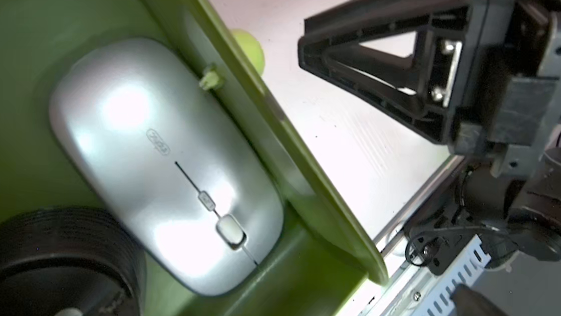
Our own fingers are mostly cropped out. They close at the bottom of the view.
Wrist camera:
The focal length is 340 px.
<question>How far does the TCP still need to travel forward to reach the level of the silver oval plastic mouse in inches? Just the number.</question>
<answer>2.9</answer>
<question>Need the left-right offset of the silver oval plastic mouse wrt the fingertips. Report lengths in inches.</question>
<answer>2.4 to the left</answer>
